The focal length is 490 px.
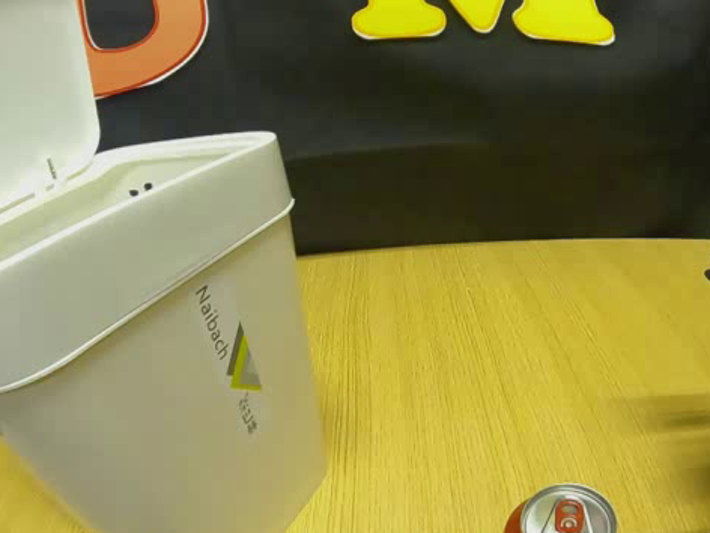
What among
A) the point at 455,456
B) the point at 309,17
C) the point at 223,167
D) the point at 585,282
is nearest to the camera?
the point at 223,167

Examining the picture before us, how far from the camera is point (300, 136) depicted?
1.928 ft

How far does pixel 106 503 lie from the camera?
0.556 feet

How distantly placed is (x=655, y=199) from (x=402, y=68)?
16.65 inches

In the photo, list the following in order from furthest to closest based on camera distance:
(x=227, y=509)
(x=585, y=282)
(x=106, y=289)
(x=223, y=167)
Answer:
1. (x=585, y=282)
2. (x=227, y=509)
3. (x=223, y=167)
4. (x=106, y=289)

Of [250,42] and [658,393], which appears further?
[250,42]

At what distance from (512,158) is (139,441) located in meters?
0.584

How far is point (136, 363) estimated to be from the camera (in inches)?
6.73

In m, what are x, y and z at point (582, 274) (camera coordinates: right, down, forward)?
(0.307, 0.000, 0.602)

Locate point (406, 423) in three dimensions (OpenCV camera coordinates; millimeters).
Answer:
(47, 152, 394)

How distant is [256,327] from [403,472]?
20.1cm

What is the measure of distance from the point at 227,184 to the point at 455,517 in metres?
0.291

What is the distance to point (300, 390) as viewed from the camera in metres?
0.288

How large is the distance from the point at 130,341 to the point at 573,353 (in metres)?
0.434

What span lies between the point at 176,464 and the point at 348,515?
171mm

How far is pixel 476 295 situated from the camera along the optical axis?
576 millimetres

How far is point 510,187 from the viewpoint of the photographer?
0.632 metres

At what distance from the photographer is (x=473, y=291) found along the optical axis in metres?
0.587

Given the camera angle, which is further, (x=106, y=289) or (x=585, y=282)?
(x=585, y=282)

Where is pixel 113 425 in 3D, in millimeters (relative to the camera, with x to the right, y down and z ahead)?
(-96, 68, 163)

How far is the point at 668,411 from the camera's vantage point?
36.3 centimetres

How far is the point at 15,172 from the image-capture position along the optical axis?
0.265m
